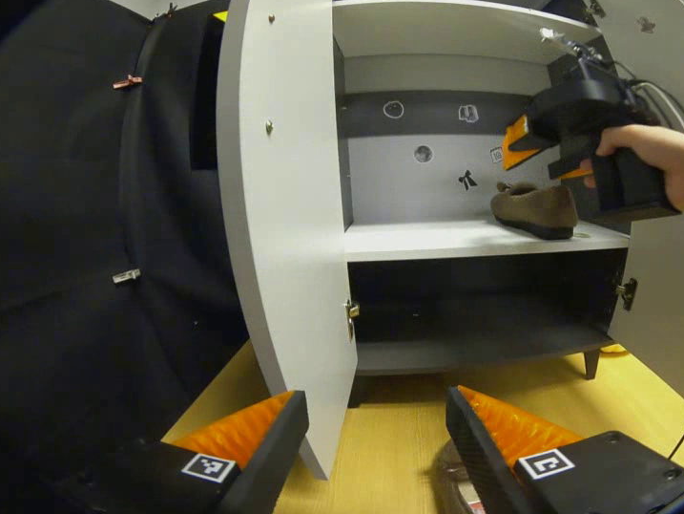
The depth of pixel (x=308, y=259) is 24.8 centimetres.
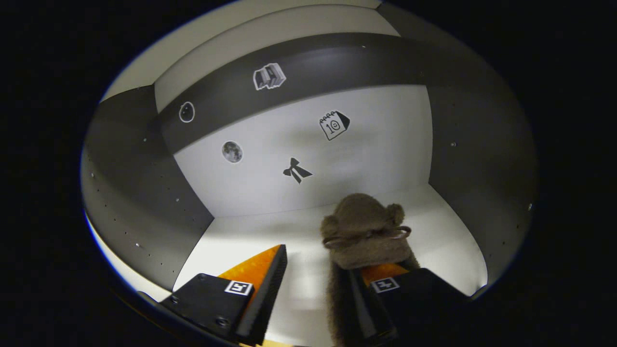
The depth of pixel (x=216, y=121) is 20.7 centimetres.
